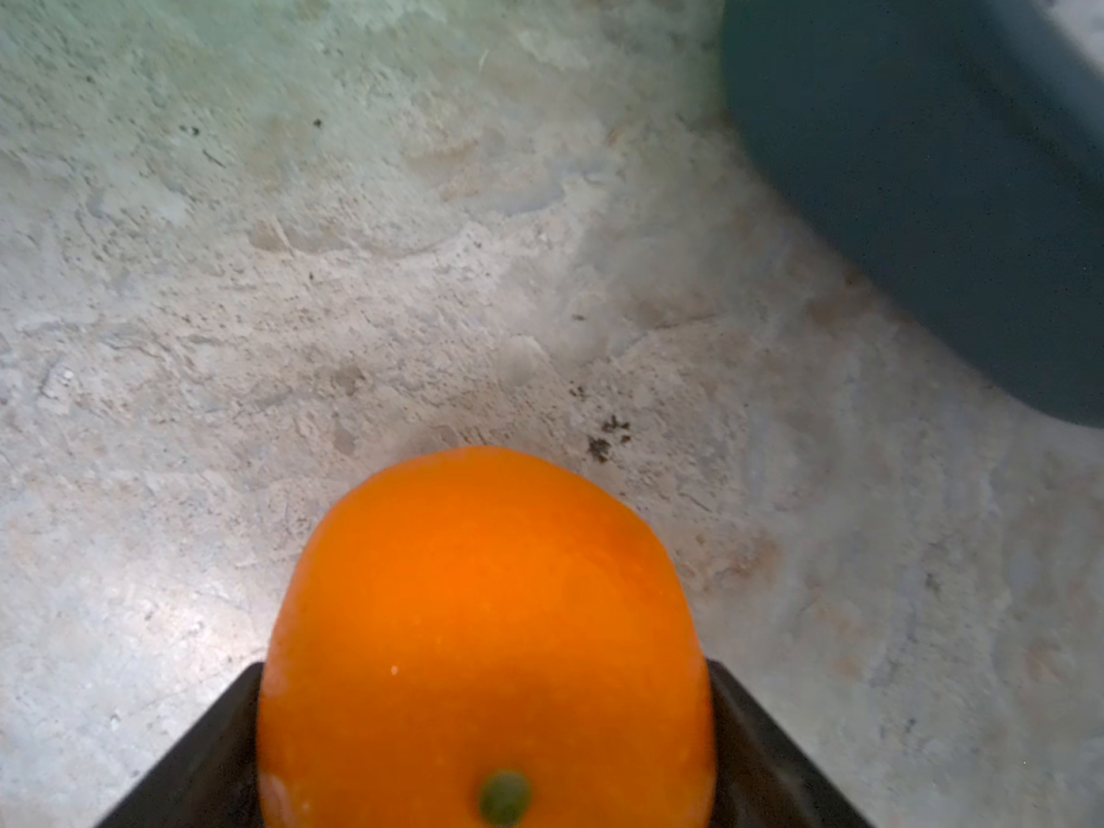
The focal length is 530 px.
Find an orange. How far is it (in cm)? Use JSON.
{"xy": [484, 655], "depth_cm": 6.7}
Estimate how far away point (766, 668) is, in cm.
13.1
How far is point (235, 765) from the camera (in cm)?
7.6
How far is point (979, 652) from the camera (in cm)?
13.4
